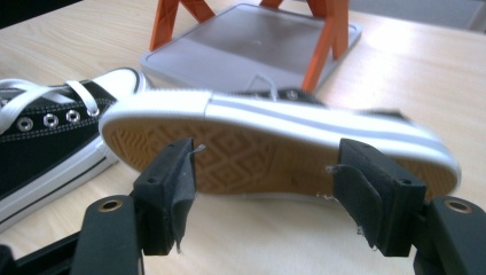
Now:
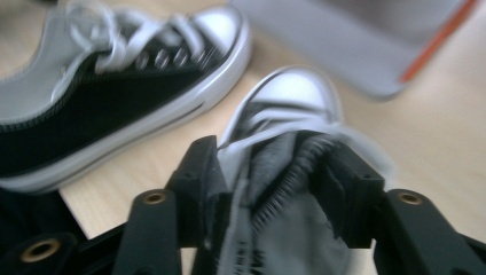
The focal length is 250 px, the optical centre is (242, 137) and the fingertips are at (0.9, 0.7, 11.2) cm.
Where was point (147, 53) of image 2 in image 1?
[31, 114]
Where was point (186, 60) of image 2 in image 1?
[80, 115]
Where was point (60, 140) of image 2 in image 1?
out of view
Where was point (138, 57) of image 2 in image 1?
[18, 120]
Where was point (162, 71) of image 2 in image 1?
[53, 129]
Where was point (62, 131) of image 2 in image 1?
out of view
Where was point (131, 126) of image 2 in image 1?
[19, 191]
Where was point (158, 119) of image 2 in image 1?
[54, 180]
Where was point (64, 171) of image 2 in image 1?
out of view
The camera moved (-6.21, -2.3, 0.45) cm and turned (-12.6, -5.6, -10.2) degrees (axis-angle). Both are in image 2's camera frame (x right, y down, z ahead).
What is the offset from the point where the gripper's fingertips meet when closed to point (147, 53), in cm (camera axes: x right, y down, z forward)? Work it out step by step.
Match in image 1: (31, 114)
Lens distortion: small
Corrected for the turn = (31, 114) rotated by (12.6, 5.6, 10.2) degrees = (71, 25)
Parallax in x = 71 - 147 = -76 px
Pixels from centre = 71 - 242 = -171 px
Depth = (focal length * move right - pixels from centre * move ahead) / parallax = (250 * (-6.21) - (-171) * 0.45) / (-76) = (-1552.5 - (-76.95)) / (-76) = -1475.55 / (-76) = 19.4 cm
Right of the camera = (x - centre x) * depth / focal length = (147 - 242) * 19.4 / 250 = -7.4 cm
Down from the camera = (y - centre y) * depth / focal length = (53 - 137) * 19.4 / 250 = -6.5 cm
Offset = (right, down, depth) - fingertips = (-7.4, -6.5, 19.4) - (0.9, 0.7, 11.2) = (-8.3, -7.2, 8.2) cm
Between the fingers? no
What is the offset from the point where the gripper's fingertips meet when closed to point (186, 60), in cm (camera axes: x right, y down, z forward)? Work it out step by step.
Match in image 1: (80, 115)
Lens distortion: small
Corrected for the turn = (80, 115) rotated by (12.6, 5.6, 10.2) degrees = (116, 34)
Parallax in x = 116 - 186 = -70 px
Pixels from centre = 116 - 242 = -126 px
Depth = (focal length * move right - pixels from centre * move ahead) / parallax = (250 * (-6.21) - (-126) * 0.45) / (-70) = (-1552.5 - (-56.7)) / (-70) = -1495.8 / (-70) = 21.4 cm
Right of the camera = (x - centre x) * depth / focal length = (186 - 242) * 21.4 / 250 = -4.8 cm
Down from the camera = (y - centre y) * depth / focal length = (60 - 137) * 21.4 / 250 = -6.6 cm
Offset = (right, down, depth) - fingertips = (-4.8, -6.6, 21.4) - (0.9, 0.7, 11.2) = (-5.7, -7.3, 10.2) cm
Between the fingers? no
